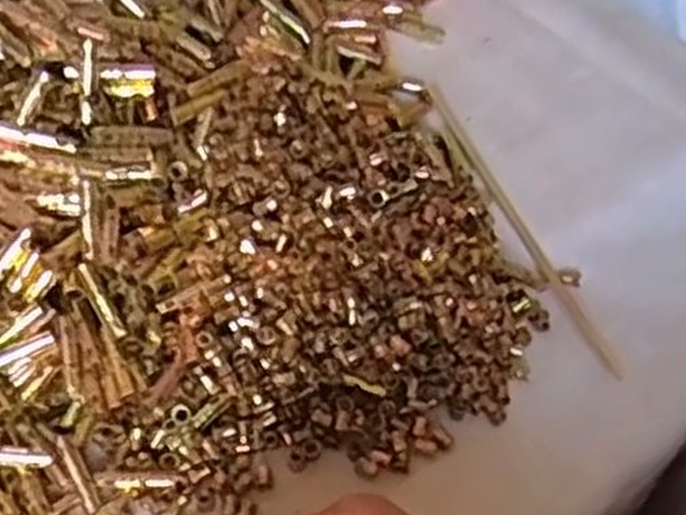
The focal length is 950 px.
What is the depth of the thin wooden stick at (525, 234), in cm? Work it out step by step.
Edge pixels: (431, 101), (622, 374)
Actual size ≈ 20.0 cm
Apparent size = sqrt((622 - 431)^2 + (374 - 101)^2) = 333 px
Depth = focal length * actual size / apparent size = 950 * 20.0 / 333 = 57.1 cm
